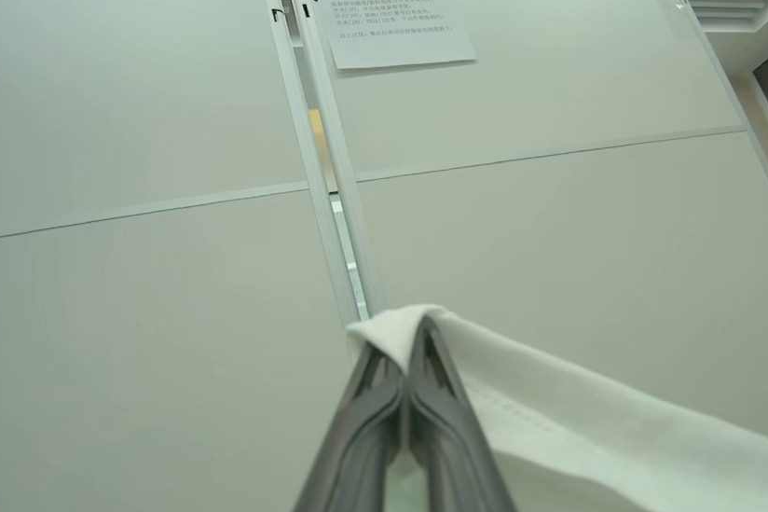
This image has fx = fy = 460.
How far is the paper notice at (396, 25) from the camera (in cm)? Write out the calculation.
Actual size ≈ 30.1 cm
Edges: (318, 29), (460, 23)
Size in the image = √((460 − 318)² + (29 − 23)²) = 142 px
Distance from the camera = focal length × actual size ÷ size in the image = 460 × 30.1 ÷ 142 = 97.5 cm
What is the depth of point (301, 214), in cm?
80.9
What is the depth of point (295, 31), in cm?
90.3
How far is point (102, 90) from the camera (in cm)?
80.6
